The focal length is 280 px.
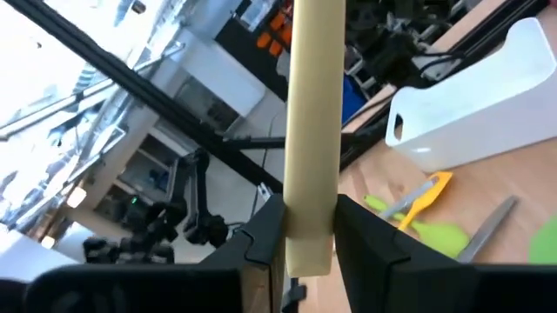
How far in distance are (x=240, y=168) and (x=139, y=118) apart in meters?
4.26

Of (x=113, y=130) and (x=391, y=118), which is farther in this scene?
(x=113, y=130)

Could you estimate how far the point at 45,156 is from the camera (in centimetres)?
392.8

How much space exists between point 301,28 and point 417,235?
0.36 meters

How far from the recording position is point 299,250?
0.10m

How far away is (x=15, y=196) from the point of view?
148.97 inches

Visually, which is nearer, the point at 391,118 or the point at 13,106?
the point at 391,118

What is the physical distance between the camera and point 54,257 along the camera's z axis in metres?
4.12

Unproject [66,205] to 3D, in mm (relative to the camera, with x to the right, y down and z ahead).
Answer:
(-3292, 720, 4301)

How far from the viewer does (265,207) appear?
0.09 m

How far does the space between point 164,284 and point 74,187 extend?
532.7 centimetres

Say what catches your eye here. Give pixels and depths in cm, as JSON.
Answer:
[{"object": "pale-yellow handle", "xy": [312, 104], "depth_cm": 9.2}]

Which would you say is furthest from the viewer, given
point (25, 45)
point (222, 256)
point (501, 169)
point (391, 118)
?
point (25, 45)

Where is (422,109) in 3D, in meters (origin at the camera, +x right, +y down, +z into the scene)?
(0.236, -0.081, 0.464)

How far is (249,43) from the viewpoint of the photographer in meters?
3.81

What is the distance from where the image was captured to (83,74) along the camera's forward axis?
12.745 feet

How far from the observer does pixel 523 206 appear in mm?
292

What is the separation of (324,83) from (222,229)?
0.76 metres
